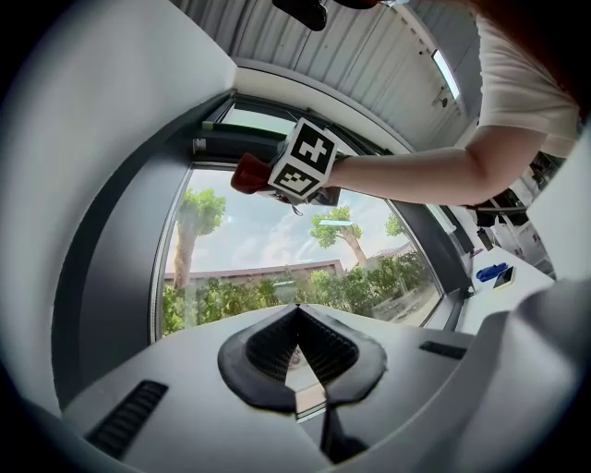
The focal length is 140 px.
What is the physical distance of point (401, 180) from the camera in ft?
0.54

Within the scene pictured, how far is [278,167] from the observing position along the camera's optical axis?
16.8 cm

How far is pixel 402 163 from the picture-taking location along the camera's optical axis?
0.518 ft

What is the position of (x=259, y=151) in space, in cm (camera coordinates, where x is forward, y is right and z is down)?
(37.0, -11.2, -25.1)

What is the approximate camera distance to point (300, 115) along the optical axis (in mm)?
923

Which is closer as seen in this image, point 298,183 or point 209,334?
point 209,334

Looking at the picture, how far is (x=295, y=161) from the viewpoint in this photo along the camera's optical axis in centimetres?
15.7

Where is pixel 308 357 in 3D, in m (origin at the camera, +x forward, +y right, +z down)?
(0.087, 0.009, 0.095)

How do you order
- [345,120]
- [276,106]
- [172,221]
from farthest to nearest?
1. [345,120]
2. [276,106]
3. [172,221]

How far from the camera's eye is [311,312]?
94 millimetres

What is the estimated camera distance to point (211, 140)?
30.7 cm

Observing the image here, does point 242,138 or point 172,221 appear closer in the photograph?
point 172,221

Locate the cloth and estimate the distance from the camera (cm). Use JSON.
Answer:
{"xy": [248, 174], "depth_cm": 24.3}

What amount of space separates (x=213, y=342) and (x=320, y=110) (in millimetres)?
2204

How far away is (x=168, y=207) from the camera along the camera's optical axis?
213mm

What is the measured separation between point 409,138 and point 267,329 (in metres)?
3.89

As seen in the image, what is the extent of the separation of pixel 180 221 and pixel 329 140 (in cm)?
32.0
